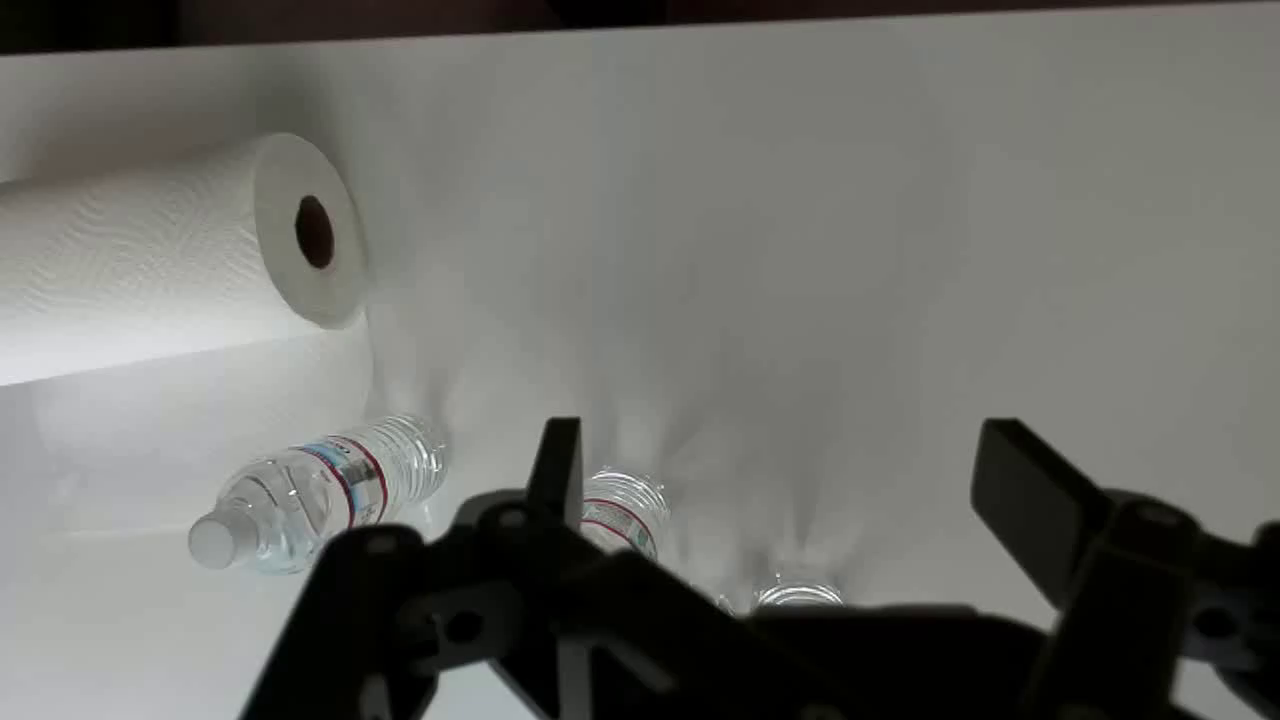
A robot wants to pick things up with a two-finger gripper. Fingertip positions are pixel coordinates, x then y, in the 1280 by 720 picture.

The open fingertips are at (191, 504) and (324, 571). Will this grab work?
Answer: Yes

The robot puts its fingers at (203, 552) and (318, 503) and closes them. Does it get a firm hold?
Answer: Yes

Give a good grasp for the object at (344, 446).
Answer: [[242, 446], [275, 610]]

